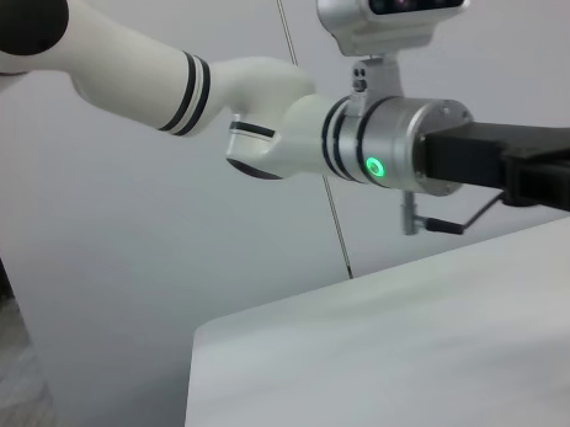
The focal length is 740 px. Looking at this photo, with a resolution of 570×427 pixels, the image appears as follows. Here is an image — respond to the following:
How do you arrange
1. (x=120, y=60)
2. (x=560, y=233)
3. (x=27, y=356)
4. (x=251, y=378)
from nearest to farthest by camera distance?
(x=120, y=60), (x=251, y=378), (x=560, y=233), (x=27, y=356)

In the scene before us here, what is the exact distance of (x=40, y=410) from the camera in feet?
8.445

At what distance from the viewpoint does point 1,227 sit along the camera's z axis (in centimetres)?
84.9

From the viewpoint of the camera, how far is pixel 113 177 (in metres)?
0.848

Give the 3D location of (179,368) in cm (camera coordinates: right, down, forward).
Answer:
(-12.7, 18.6, 89.1)

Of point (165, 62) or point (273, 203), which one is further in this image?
point (273, 203)

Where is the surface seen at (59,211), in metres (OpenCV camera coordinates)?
(-0.254, -0.003, 0.850)

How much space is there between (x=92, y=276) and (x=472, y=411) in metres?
0.516

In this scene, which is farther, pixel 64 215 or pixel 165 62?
pixel 64 215

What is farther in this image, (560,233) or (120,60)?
(560,233)

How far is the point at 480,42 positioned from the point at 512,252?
241 millimetres

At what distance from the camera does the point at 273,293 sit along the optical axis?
2.895ft

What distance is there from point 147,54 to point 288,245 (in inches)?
16.14

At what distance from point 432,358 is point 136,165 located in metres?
0.423

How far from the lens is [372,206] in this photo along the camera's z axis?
2.870 ft

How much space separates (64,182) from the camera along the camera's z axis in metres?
0.845

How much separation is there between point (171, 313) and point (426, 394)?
1.394 ft

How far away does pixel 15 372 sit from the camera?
308.7 centimetres

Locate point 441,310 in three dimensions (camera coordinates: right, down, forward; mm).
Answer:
(144, 90, 681)

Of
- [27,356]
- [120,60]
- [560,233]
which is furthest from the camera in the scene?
[27,356]

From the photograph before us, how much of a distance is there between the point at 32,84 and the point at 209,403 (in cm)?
42.3

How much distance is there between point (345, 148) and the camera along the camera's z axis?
481 millimetres

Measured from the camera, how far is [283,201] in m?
0.865
